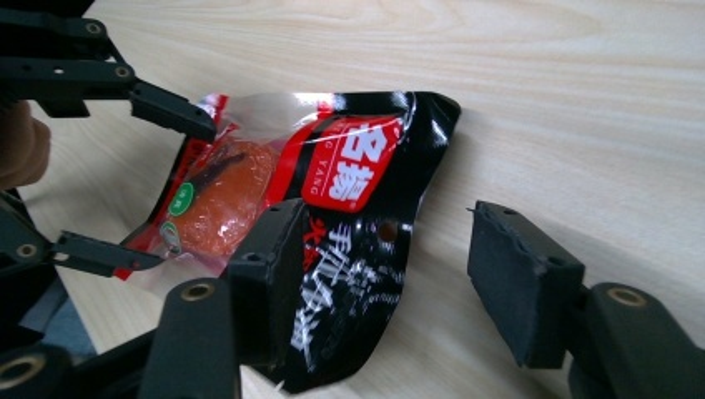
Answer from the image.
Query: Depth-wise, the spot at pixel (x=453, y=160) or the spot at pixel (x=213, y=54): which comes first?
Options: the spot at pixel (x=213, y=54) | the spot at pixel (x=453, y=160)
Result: the spot at pixel (x=453, y=160)
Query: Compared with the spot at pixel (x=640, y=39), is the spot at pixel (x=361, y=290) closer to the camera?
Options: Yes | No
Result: Yes
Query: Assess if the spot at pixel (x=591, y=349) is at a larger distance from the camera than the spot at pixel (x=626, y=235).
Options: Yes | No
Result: No
